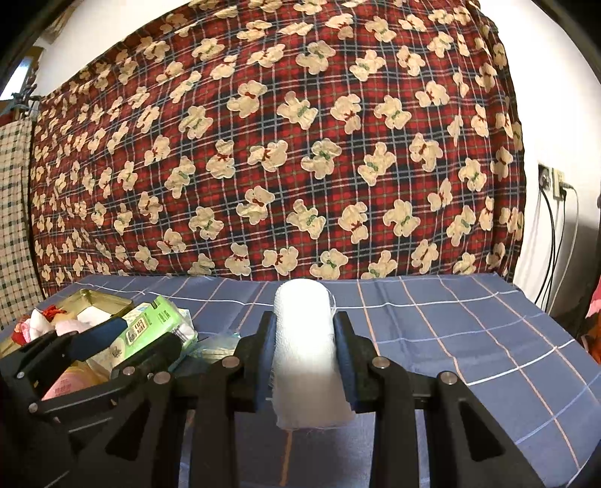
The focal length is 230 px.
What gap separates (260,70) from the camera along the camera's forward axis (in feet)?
1.03

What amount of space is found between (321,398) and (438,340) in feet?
0.78

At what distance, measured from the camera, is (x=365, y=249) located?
0.44m

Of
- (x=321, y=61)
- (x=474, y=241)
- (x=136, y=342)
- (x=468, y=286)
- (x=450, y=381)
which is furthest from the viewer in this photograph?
(x=474, y=241)

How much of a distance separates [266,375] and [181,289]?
1.351 feet

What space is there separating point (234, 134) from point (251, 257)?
0.25 metres

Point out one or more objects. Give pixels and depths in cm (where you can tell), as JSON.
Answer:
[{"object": "green tissue pack", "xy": [149, 330], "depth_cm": 12.0}, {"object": "white gauze roll", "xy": [304, 350], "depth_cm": 9.9}, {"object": "clear packet", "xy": [213, 346]}, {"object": "red bear-print blanket", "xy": [282, 151], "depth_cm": 38.1}]

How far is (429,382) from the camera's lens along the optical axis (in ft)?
0.22

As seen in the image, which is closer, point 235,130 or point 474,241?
point 235,130

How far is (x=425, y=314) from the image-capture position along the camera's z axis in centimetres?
31.1

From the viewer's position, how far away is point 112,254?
0.48 m

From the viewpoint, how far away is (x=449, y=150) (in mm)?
350

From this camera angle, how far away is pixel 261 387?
7.3 cm

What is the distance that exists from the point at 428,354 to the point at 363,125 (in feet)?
1.27

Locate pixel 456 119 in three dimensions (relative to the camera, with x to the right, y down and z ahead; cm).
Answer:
(30.6, -27.8, 32.4)

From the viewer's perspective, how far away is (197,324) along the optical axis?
0.31 meters

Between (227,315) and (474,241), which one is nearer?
(227,315)

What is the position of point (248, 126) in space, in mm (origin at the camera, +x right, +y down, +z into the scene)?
(-99, -240, 362)
